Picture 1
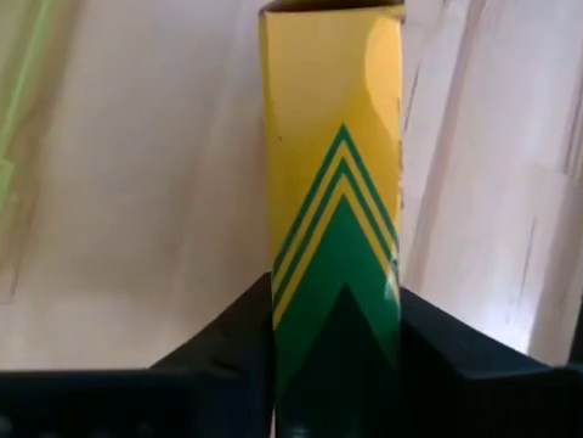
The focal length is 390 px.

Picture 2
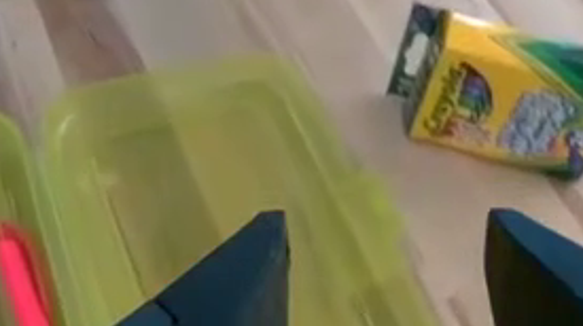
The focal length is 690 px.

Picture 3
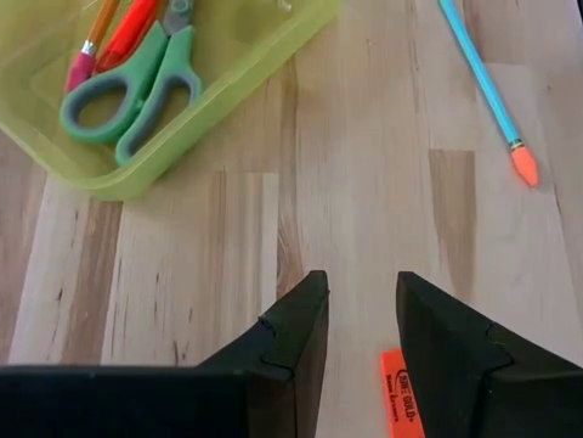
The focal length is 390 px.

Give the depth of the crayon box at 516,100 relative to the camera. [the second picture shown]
33.6 centimeters

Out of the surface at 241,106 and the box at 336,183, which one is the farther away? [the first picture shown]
the surface at 241,106

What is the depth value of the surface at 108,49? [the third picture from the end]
12.7 centimeters

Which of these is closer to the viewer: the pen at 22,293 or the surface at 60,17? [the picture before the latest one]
the pen at 22,293

